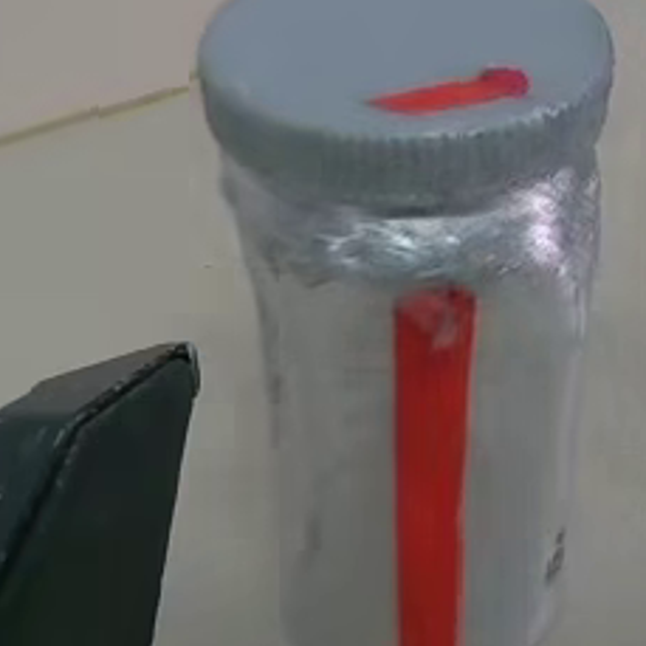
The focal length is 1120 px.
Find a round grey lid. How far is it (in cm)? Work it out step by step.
Location: (387, 74)
Endpoints: (201, 77), (610, 77)
Size in pixels = 610 - 201 = 409 px
Real size ≈ 4.5 cm
Distance from the camera = focal length × real size / size in pixels = 1120 × 4.5 / 409 = 12.3 cm
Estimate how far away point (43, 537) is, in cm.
6.9
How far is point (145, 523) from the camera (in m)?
0.09
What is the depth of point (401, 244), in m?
0.12
